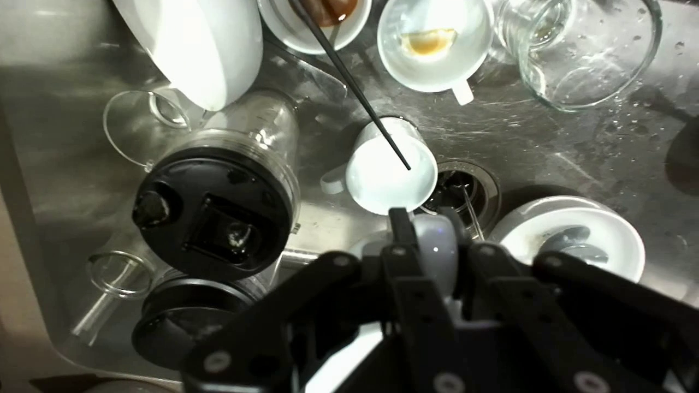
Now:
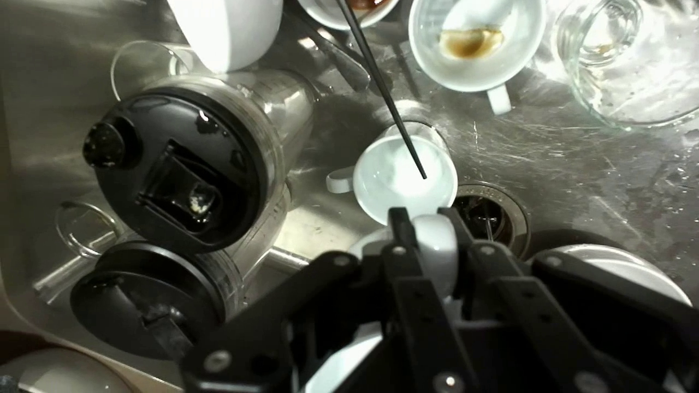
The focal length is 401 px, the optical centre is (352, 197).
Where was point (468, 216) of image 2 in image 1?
[445, 186]
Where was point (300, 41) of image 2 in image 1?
[272, 60]
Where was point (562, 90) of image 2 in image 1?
[512, 70]
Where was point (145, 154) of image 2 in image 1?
[185, 208]
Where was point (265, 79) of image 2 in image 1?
[260, 112]
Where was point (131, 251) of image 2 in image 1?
[177, 287]
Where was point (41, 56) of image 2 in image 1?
[27, 117]
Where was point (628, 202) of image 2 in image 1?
[577, 154]
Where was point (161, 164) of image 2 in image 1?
[202, 214]
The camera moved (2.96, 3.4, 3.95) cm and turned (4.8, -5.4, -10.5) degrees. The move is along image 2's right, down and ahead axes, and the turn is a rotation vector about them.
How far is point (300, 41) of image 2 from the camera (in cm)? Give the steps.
Same point in image 1: (272, 60)
Lens distortion: small
Without the rotation = (272, 60) rotated by (-4.8, 5.4, 10.5) degrees = (334, 89)
Shift in y = 89 - 41 = 48 px
Pixels from centre = 89 - 197 = -108 px
Depth = (focal length * move down - pixels from centre * move ahead) / shift = (401 * 3.4 - (-108) * 3.95) / 48 = (1363.4 - (-426.6)) / 48 = 1790 / 48 = 37.3 cm
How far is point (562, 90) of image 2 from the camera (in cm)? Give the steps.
Same point in image 1: (512, 70)
Lens distortion: small
Without the rotation = (512, 70) rotated by (-4.8, 5.4, 10.5) degrees = (572, 136)
Shift in y = 136 - 90 = 46 px
Pixels from centre = 136 - 197 = -61 px
Depth = (focal length * move down - pixels from centre * move ahead) / shift = (401 * 3.4 - (-61) * 3.95) / 46 = (1363.4 - (-240.95)) / 46 = 1604.35 / 46 = 34.9 cm
